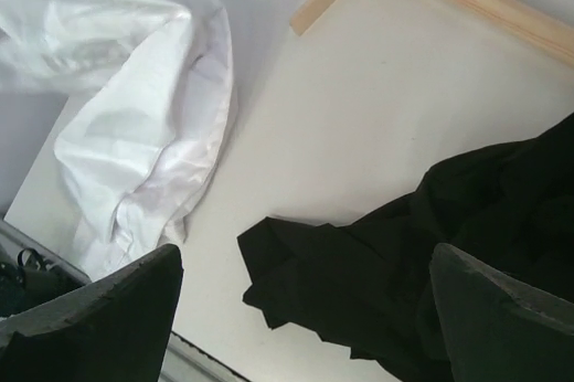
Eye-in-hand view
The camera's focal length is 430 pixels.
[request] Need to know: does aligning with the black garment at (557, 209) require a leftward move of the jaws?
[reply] no
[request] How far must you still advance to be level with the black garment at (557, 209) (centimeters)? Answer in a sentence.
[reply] For the fingertips to be even with the black garment at (557, 209), the arm must advance 9.3 centimeters.
